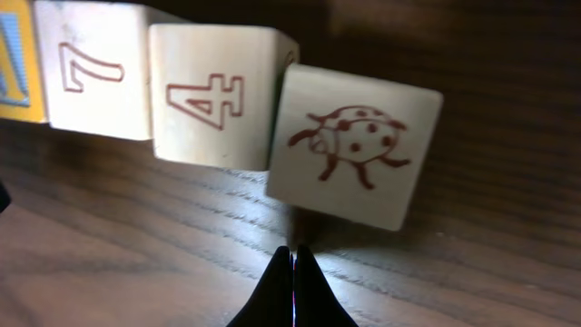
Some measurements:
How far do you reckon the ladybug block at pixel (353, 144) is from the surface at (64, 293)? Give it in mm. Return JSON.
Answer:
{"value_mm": 151}
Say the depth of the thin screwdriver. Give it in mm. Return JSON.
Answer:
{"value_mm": null}
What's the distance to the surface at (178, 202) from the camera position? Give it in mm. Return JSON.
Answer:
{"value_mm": 108}
